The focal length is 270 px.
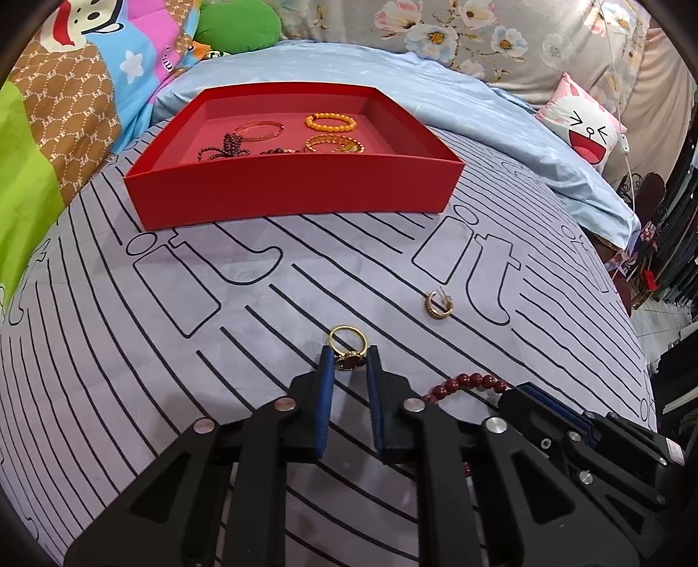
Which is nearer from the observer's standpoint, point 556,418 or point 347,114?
point 556,418

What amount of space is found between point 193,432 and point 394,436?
5.9 cm

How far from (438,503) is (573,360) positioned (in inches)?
7.23

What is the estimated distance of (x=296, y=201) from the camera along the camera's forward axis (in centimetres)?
17.3

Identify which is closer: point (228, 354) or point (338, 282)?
point (228, 354)

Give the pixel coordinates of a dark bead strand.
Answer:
[227, 148]

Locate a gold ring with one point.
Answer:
(348, 349)

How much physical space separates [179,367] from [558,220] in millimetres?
408

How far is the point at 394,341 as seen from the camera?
0.14m

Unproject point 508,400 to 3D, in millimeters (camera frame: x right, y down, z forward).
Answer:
(82, 60, 111)

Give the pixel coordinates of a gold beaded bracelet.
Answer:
(334, 144)

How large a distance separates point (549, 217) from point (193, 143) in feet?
1.44

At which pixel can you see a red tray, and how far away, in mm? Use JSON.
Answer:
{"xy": [297, 192], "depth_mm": 166}

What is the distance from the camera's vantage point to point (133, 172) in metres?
0.13

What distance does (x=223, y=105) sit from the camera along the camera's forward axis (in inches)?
10.83

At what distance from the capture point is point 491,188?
26.6 centimetres

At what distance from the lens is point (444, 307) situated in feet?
0.51

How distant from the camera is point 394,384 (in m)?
0.09

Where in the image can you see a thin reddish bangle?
(260, 130)

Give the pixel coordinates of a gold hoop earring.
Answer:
(439,305)

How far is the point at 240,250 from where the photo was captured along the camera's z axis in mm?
158

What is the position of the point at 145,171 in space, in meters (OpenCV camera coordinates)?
(-0.151, -0.084, 0.144)

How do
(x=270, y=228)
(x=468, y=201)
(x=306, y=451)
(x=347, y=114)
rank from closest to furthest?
(x=306, y=451) < (x=270, y=228) < (x=468, y=201) < (x=347, y=114)
